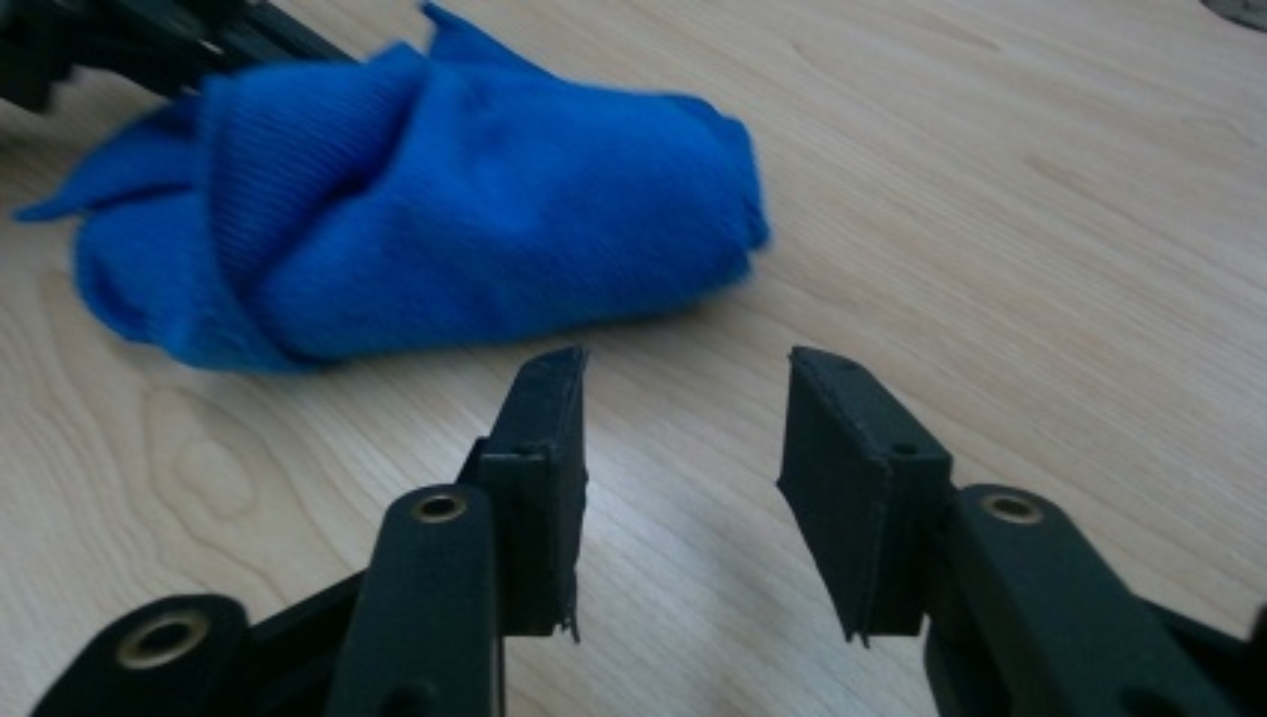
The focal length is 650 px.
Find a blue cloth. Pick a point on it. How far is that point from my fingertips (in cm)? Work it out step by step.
Where the fingertips would meet: at (683, 395), depth ≈ 11.2 cm
Blue cloth: at (410, 201), depth ≈ 13.9 cm
Ahead = object depth - fingertip depth = 13.9 - 11.2 = 2.7 cm
Right of the fingertips ≈ -5.6 cm
Down from the fingertips ≈ -4.0 cm
Straight-line distance = sqrt(ahead^2 + right^2 + down^2) = sqrt(2.7^2 + (-5.6)^2 + (-4.0)^2) = 7.4 cm
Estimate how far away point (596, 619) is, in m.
0.126
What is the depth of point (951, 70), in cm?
23.0
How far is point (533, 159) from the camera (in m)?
0.146
